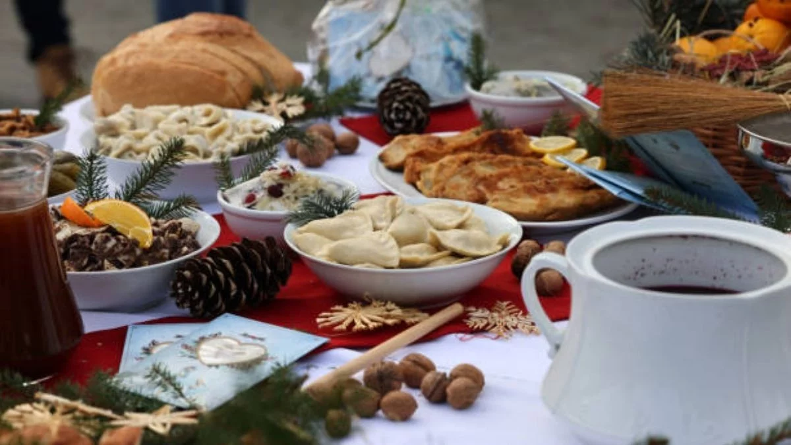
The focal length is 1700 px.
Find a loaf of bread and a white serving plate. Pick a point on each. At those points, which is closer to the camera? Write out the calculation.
Loaf of bread: at (190, 65), depth ≈ 232.3 cm
White serving plate: at (534, 227), depth ≈ 187.9 cm
Compare the depths: 187.9 < 232.3
Answer: white serving plate
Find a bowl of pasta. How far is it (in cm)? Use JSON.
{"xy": [406, 248], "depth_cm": 170.9}
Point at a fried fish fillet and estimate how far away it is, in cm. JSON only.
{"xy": [513, 186], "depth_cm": 193.8}
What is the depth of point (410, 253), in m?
1.702
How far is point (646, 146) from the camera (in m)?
1.908
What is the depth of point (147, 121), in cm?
212.3
